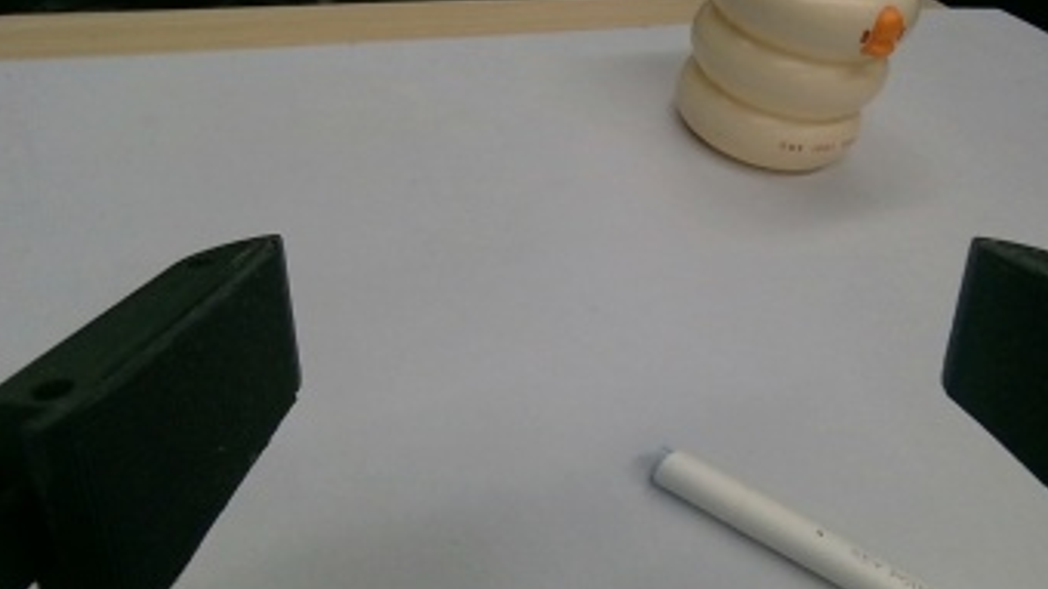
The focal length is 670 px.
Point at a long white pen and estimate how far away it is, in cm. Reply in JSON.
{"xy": [809, 538], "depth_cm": 19.5}
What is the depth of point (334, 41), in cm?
41.5
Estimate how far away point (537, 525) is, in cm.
19.4
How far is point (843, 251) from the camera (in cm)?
31.5
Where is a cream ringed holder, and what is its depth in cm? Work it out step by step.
Pixel: (793, 47)
Opposite edges: (699, 3), (876, 91)
Span in pixels = √((876 - 699)² + (91 - 3)²) = 198 px
True span ≈ 9.8 cm
Depth = focal length × true span / span in pixels = 670 × 9.8 / 198 = 33.2 cm
